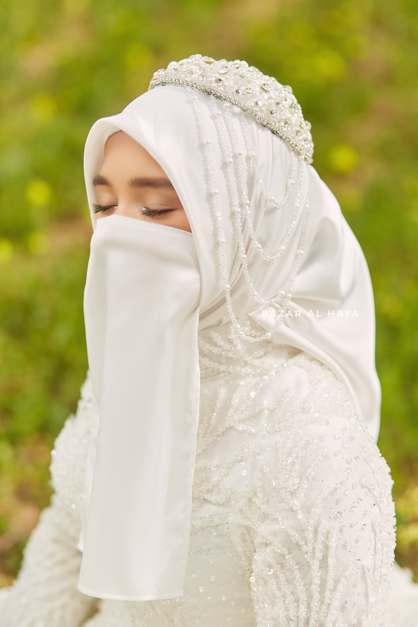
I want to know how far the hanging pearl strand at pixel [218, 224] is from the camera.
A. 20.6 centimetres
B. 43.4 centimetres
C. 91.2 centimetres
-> C
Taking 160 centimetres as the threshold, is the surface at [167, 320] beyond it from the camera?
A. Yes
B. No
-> B
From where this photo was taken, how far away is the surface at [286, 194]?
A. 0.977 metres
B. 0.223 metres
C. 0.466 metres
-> A
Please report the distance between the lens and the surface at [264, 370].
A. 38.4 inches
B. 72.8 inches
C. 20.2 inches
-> A
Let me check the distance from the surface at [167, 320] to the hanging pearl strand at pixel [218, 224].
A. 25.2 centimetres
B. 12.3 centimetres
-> B
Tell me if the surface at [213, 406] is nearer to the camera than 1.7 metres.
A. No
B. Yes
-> B
